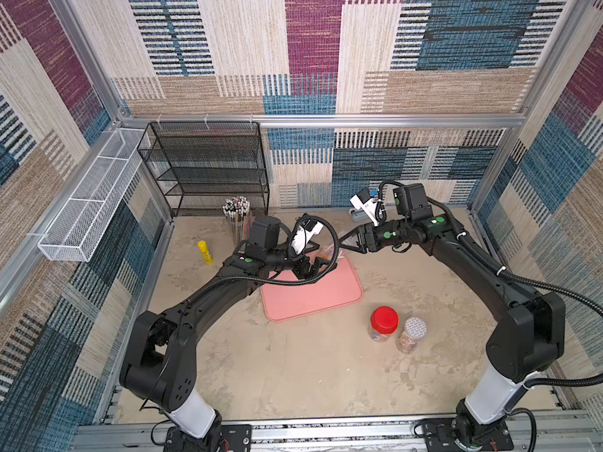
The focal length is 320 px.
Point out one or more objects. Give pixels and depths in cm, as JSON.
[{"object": "patterned lid candy jar", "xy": [415, 328], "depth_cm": 80.5}, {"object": "red lid candy jar", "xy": [384, 319], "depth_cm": 85.1}]
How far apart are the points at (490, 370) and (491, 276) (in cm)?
17.7
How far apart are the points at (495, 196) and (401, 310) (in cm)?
56.5
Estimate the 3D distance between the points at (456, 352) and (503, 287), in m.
0.462
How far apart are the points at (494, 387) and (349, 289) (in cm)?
48.9
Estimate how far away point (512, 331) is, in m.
0.463
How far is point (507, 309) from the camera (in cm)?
48.1
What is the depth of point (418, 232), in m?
0.627
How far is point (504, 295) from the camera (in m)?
0.493
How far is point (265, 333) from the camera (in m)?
0.931
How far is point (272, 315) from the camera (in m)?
0.955
